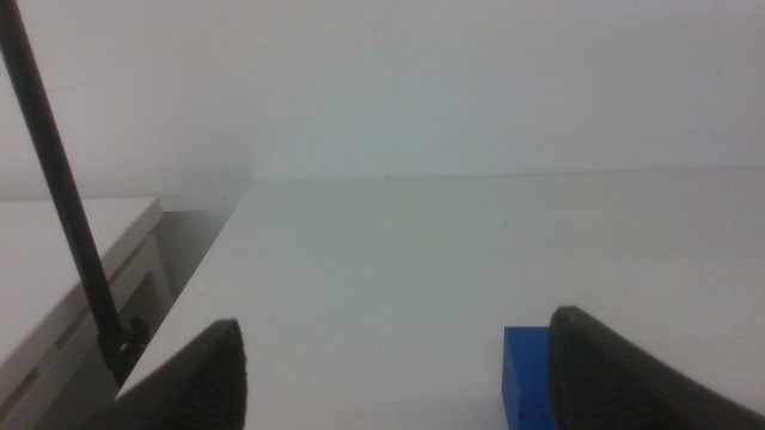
Say whether the arm needs to shift left or right to align with the thin dark rod at pixel (14, 41). Answer: Left.
How far should I advance the hand so its fingertips are level with the thin dark rod at pixel (14, 41)? In cm, please. Answer: 28.9 centimetres.
